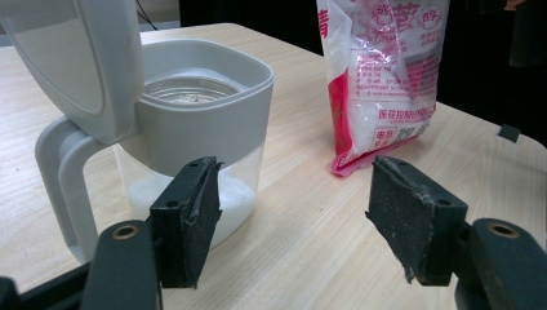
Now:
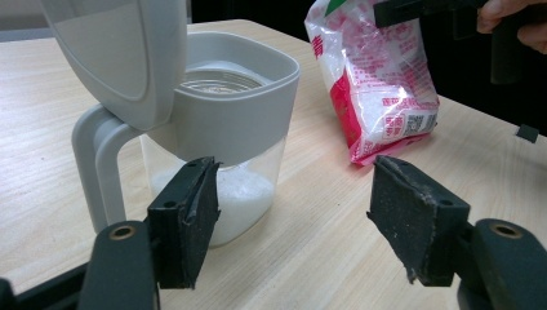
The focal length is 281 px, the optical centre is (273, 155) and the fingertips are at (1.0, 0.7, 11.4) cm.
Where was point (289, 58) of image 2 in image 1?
[263, 65]
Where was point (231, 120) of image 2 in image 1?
[203, 129]
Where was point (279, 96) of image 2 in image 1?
[253, 103]
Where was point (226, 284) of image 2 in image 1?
[205, 295]
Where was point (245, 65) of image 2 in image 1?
[222, 71]
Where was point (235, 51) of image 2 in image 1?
[211, 57]
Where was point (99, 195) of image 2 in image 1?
[68, 209]
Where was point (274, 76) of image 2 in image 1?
[249, 83]
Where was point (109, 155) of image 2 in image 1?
[75, 168]
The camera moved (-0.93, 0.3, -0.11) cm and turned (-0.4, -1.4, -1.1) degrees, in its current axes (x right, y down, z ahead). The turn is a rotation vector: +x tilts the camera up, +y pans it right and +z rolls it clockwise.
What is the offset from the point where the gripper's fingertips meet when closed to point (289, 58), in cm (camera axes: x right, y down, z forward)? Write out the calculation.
In image 1: (263, 65)
Lens distortion: small
Corrected for the turn = (263, 65) rotated by (0.4, 1.4, 1.1) degrees = (272, 63)
Parallax in x = 272 - 289 = -17 px
Pixels from centre = 272 - 273 = -1 px
Depth = (focal length × move right - pixels from centre × move ahead) / parallax = (281 × (-0.93) - (-1) × (-0.11)) / (-17) = (-261.33 - 0.11) / (-17) = -261.44 / (-17) = 15.4 cm
Right of the camera = (x - centre x) × depth / focal length = (289 - 273) × 15.4 / 281 = 0.9 cm
Down from the camera = (y - centre y) × depth / focal length = (58 - 155) × 15.4 / 281 = -5.3 cm
From the fingertips = (right, down, depth) - fingertips = (0.9, -5.3, 15.4) - (1.0, 0.7, 11.4) = (-0.1, -6.0, 4.0) cm
Between the fingers? no
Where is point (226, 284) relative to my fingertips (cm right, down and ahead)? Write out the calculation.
In image 1: (205, 295)
Lens distortion: small
Corrected for the turn = (205, 295) rotated by (0.4, 1.4, 1.1) degrees = (210, 291)
Parallax in x = 210 - 226 = -16 px
Pixels from centre = 210 - 273 = -63 px
Depth = (focal length × move right - pixels from centre × move ahead) / parallax = (281 × (-0.93) - (-63) × (-0.11)) / (-16) = (-261.33 - 6.93) / (-16) = -268.26 / (-16) = 16.8 cm
Right of the camera = (x - centre x) × depth / focal length = (226 - 273) × 16.8 / 281 = -2.8 cm
Down from the camera = (y - centre y) × depth / focal length = (284 - 155) × 16.8 / 281 = 7.7 cm
From the fingertips = (right, down, depth) - fingertips = (-2.8, 7.7, 16.8) - (1.0, 0.7, 11.4) = (-3.8, 7.0, 5.4) cm
Between the fingers? no
